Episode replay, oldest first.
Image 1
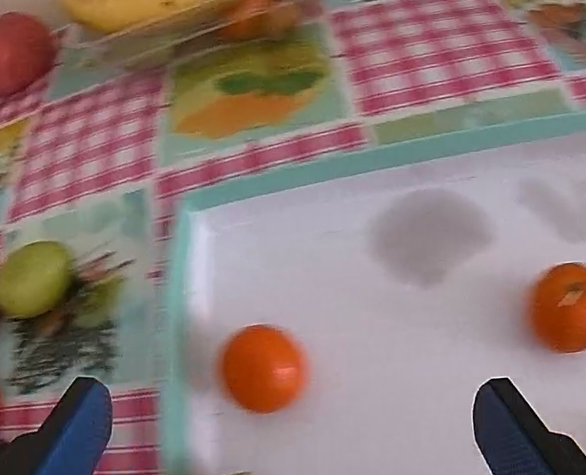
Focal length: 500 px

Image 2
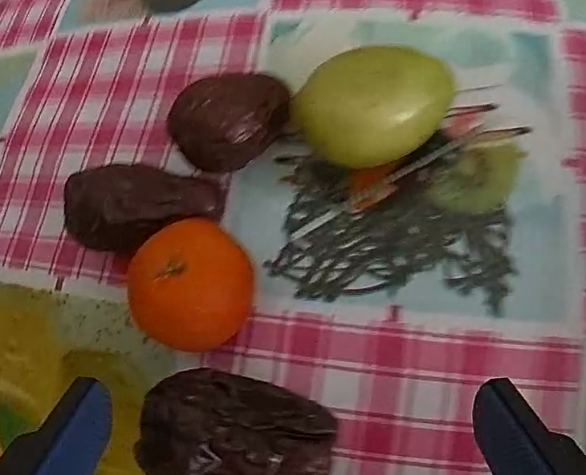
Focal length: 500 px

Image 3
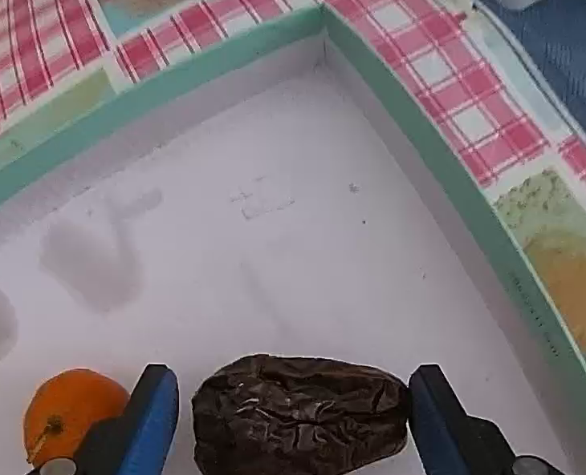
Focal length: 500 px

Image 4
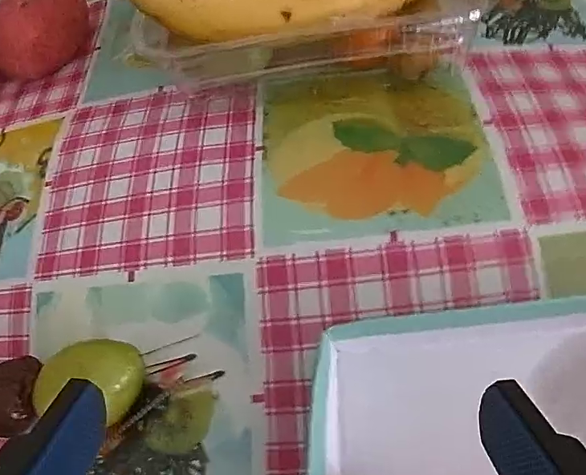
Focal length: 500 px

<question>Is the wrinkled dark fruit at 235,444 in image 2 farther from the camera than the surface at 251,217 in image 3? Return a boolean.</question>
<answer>false</answer>
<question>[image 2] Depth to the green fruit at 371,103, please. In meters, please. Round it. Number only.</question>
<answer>0.13</answer>
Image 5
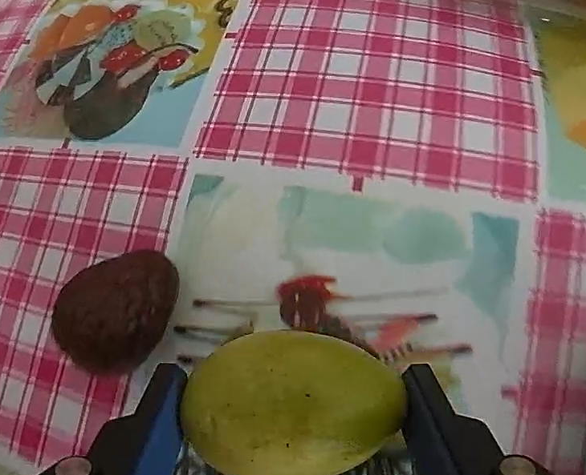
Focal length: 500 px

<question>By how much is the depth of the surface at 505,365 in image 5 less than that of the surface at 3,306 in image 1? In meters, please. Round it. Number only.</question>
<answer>0.09</answer>
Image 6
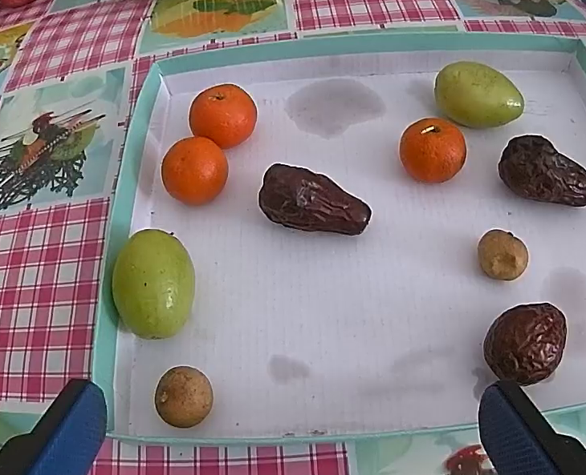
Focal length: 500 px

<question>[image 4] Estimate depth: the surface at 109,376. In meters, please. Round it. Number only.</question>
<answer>0.17</answer>
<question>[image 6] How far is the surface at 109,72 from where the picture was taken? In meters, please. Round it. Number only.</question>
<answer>0.32</answer>
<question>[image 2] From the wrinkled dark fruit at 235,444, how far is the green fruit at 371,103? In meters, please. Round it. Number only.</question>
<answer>0.09</answer>
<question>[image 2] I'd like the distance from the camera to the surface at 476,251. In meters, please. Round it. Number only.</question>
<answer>0.14</answer>
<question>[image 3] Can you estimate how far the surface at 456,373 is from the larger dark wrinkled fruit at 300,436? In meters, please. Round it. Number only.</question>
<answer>0.05</answer>
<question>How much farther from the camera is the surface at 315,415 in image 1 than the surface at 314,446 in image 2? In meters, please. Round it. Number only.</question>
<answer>0.07</answer>
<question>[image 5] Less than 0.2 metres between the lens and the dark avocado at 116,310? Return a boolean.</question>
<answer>true</answer>
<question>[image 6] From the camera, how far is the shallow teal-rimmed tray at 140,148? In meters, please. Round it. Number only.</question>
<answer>0.25</answer>
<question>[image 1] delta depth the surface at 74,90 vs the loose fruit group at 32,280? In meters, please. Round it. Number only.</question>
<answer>0.12</answer>
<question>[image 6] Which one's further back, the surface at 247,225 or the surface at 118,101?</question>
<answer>surface at 118,101</answer>
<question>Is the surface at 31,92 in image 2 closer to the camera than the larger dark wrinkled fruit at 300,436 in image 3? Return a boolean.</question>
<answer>false</answer>
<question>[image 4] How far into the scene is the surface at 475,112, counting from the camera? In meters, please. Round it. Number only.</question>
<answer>0.22</answer>
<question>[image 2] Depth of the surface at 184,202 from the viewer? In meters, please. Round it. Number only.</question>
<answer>0.14</answer>
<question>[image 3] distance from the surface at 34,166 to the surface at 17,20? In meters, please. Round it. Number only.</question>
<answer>0.11</answer>
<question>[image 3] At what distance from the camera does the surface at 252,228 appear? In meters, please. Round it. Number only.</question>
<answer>0.14</answer>
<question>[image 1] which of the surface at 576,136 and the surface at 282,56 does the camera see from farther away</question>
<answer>surface at 282,56</answer>
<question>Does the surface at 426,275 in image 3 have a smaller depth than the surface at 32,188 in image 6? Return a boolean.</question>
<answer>true</answer>
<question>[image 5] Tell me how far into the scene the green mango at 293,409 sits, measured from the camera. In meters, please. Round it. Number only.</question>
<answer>0.09</answer>
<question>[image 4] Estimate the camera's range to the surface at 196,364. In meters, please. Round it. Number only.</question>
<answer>0.19</answer>
